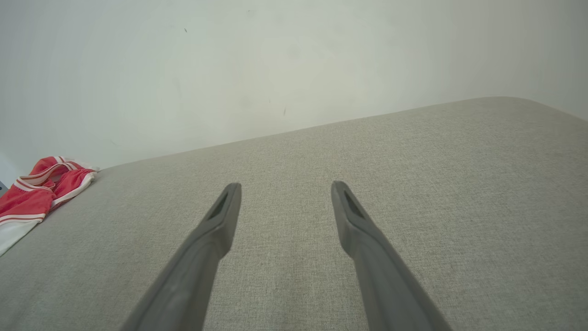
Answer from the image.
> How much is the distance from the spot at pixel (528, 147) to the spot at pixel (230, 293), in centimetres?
Roughly 36.2 cm
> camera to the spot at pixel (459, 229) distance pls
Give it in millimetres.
Roughly 187 mm
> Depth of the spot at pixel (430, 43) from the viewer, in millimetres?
Roughly 495 mm
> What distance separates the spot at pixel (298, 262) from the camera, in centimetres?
Roughly 19.9 cm
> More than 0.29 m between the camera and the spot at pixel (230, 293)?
No
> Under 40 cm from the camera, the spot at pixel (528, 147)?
Yes
